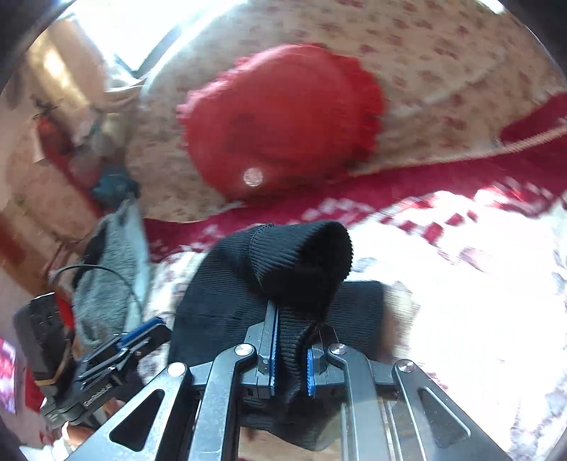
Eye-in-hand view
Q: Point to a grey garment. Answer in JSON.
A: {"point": [106, 277]}
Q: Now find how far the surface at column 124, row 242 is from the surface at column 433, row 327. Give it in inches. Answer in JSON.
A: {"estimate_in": 28.2}
